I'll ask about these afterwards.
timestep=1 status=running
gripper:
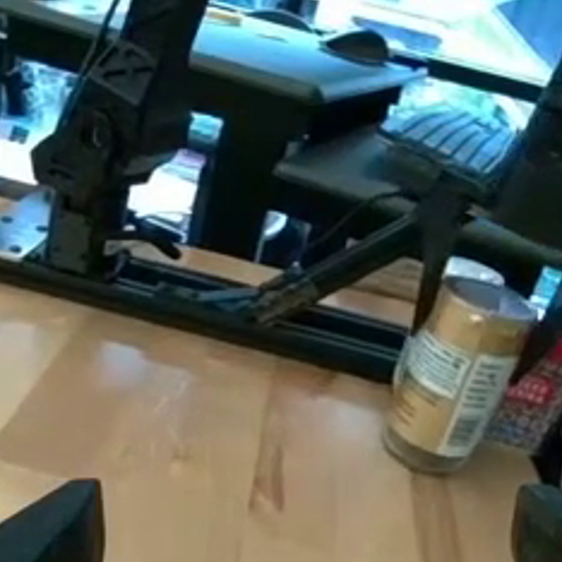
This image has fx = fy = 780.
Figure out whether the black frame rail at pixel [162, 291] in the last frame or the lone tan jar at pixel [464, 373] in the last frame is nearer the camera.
That's the lone tan jar.
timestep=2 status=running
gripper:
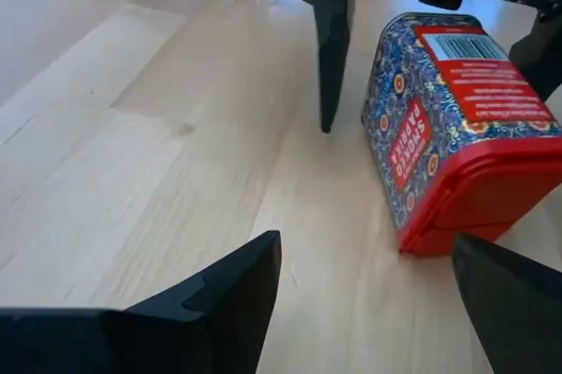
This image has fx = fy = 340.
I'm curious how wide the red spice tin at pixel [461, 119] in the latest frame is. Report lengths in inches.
Just about 3.6 inches.
